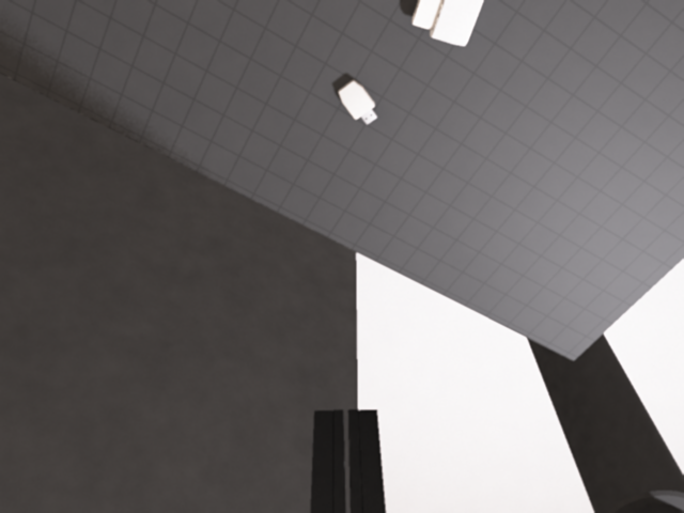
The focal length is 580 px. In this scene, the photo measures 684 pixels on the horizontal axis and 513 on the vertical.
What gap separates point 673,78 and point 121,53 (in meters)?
0.319

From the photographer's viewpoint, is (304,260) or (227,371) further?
(304,260)

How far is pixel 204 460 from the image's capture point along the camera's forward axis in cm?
62.2

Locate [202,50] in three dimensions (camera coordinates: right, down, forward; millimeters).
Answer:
(-80, -118, 330)

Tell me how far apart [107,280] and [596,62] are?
24.78 inches

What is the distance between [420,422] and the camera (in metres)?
1.528

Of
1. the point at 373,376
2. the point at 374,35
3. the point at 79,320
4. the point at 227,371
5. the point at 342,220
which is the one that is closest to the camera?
the point at 374,35

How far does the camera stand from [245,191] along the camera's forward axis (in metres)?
0.377

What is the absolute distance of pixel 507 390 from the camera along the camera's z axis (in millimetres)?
1460

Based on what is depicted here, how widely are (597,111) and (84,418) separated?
54.1 cm

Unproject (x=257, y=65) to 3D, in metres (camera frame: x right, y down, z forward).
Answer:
(-0.049, -0.110, 0.334)

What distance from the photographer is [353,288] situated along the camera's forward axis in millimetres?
1050

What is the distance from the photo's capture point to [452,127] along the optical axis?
0.352 meters

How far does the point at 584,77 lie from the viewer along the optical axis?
0.334 metres

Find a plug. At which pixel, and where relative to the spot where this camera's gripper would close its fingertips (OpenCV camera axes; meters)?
(357, 102), offset (0.008, -0.135, 0.200)

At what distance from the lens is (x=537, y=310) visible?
1.397ft

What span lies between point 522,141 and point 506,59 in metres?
0.052

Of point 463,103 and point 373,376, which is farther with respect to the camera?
point 373,376
